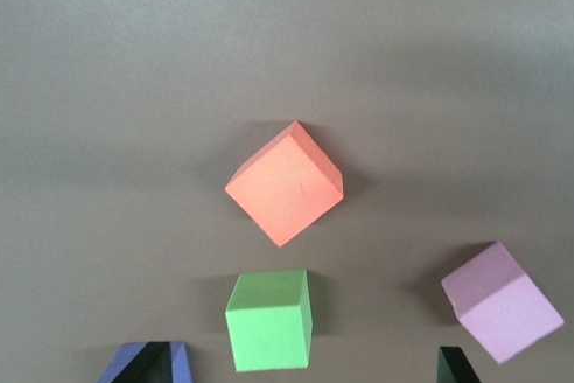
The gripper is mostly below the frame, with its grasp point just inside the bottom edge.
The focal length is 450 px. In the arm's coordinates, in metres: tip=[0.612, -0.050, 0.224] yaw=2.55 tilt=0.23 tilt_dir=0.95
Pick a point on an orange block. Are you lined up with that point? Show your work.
Orange block: pixel (287, 186)
Where the gripper would land: (320, 209)
Error right in the image ≈ -0.022 m
Error up in the image ≈ 0.019 m
Image right, in the arm's axes = (cos(yaw), sin(yaw)) = (cos(2.55), sin(2.55)) = (-0.830, 0.558)
Image up, in the arm's axes = (-sin(yaw), cos(yaw)) = (-0.558, -0.830)
Move = error right × image right + error up × image up = -0.022 × (-0.830, 0.558) + 0.019 × (-0.558, -0.830) = (0.008, -0.028) m
Goal = tip + move = (0.612, -0.050) + (0.008, -0.028) = (0.620, -0.078) m
Distance to move = √(0.008² + (-0.028)²) = 0.029 m
Lined up (within 0.02 m)? 0.029 ≥ 0.02, so no
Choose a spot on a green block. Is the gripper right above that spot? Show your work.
Green block: pixel (268, 312)
Where the gripper would land: (320, 209)
Error right in the image ≈ -0.043 m
Error up in the image ≈ -0.085 m
Image right, in the arm's axes = (cos(yaw), sin(yaw)) = (cos(2.55), sin(2.55)) = (-0.830, 0.558)
Image up, in the arm's axes = (-sin(yaw), cos(yaw)) = (-0.558, -0.830)
Move = error right × image right + error up × image up = -0.043 × (-0.830, 0.558) + (-0.085) × (-0.558, -0.830) = (0.083, 0.047) m
Goal = tip + move = (0.612, -0.050) + (0.083, 0.047) = (0.695, -0.003) m
Distance to move = √(0.083² + 0.047²) = 0.095 m
Lined up (within 0.02 m)? 0.095 ≥ 0.02, so no
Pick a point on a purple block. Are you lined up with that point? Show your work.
Purple block: pixel (497, 300)
Where the gripper would land: (320, 209)
Error right in the image ≈ 0.136 m
Error up in the image ≈ -0.077 m
Image right, in the arm's axes = (cos(yaw), sin(yaw)) = (cos(2.55), sin(2.55)) = (-0.830, 0.558)
Image up, in the arm's axes = (-sin(yaw), cos(yaw)) = (-0.558, -0.830)
Move = error right × image right + error up × image up = 0.136 × (-0.830, 0.558) + (-0.077) × (-0.558, -0.830) = (-0.070, 0.140) m
Goal = tip + move = (0.612, -0.050) + (-0.070, 0.140) = (0.542, 0.090) m
Distance to move = √((-0.070)² + 0.140²) = 0.157 m
Lined up (within 0.02 m)? 0.157 ≥ 0.02, so no
